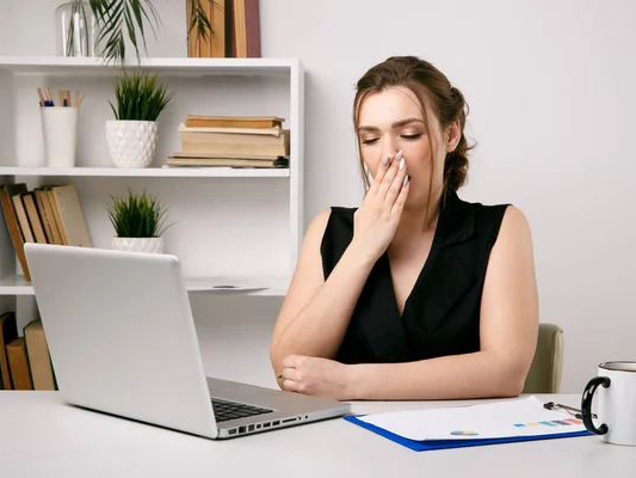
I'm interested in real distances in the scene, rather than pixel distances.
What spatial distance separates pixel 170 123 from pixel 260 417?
6.31 ft

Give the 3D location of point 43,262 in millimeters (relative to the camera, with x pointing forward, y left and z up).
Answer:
(1405, 419, -36)

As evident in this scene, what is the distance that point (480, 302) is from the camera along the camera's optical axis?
74.9 inches

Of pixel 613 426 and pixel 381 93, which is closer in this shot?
pixel 613 426

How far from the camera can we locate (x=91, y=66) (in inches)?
114

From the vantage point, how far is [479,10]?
3.05 m

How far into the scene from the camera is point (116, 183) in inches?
122

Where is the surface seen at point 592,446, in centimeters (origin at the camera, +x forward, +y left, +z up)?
(123, -37, -28)

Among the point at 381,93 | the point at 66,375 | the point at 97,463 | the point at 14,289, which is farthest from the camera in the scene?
the point at 14,289

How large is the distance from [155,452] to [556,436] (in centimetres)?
55

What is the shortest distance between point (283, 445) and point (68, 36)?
209 centimetres

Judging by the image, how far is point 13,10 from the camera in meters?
3.07

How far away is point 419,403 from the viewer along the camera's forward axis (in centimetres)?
155

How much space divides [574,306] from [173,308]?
2174 millimetres

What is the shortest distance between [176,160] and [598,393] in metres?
1.85

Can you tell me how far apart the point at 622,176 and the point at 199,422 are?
2217 millimetres

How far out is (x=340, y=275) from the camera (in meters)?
1.86

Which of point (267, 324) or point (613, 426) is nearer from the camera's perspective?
point (613, 426)

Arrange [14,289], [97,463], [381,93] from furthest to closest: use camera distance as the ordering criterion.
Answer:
[14,289]
[381,93]
[97,463]

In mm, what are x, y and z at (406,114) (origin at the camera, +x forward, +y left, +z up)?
(1939, -187, 264)

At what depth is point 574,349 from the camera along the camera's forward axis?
123 inches

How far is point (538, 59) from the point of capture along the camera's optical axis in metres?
3.05

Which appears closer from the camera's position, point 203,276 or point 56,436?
point 56,436
